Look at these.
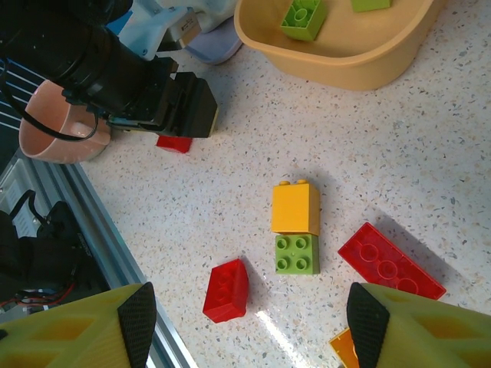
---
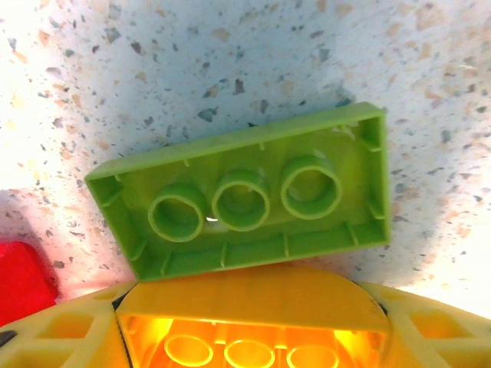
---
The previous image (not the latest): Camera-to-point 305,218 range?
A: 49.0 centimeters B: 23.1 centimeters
B
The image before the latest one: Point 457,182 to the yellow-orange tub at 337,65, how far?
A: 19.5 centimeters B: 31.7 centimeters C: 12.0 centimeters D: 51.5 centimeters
C
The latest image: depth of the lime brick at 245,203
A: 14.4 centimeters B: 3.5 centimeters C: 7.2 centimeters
C
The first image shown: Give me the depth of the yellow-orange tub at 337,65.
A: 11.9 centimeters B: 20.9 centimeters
B
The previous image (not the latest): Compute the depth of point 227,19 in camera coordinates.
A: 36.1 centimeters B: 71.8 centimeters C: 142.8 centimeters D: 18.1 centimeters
A
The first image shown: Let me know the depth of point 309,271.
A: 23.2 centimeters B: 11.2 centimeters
A
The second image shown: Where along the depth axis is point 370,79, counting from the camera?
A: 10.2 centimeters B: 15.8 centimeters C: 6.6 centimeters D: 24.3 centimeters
C
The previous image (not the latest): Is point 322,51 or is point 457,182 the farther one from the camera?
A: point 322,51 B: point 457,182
A
